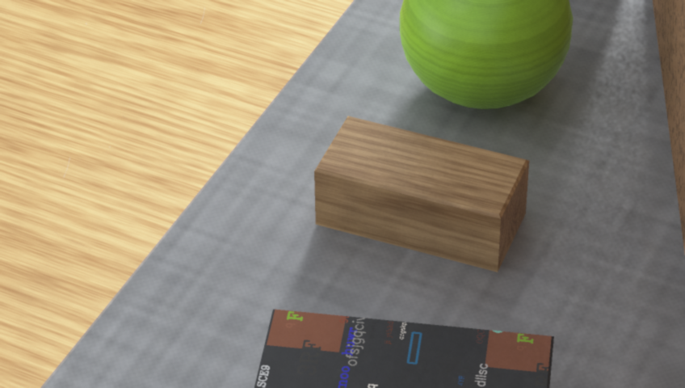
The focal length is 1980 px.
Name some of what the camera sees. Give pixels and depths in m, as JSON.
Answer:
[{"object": "block", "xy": [422, 192], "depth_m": 0.652}]

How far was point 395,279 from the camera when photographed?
659mm

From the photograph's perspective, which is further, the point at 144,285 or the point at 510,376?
the point at 144,285

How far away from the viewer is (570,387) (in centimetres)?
62.3

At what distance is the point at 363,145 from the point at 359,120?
1.3cm

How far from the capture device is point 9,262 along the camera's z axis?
1.72 meters

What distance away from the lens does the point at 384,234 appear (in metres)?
0.67

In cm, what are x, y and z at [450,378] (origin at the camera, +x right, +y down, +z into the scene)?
(3.2, 5.4, 58.0)

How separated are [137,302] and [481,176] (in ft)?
0.40

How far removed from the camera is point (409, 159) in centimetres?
66.4

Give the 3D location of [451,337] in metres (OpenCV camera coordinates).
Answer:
(0.032, 0.043, 0.593)

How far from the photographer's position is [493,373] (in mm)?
582

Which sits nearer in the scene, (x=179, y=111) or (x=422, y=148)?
(x=422, y=148)

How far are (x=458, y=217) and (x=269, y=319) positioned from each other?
70 mm

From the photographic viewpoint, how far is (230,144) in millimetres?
1828

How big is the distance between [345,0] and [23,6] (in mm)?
322

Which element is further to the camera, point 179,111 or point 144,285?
point 179,111

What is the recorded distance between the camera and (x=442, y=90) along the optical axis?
0.70m
